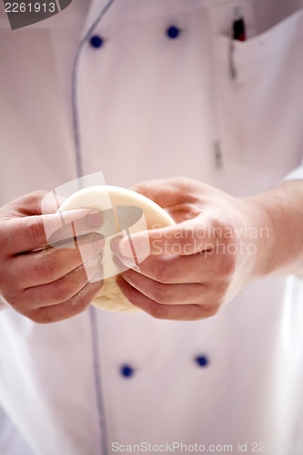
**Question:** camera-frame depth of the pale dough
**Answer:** ~21.0 inches

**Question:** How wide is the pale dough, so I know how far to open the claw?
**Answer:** ~4.3 inches

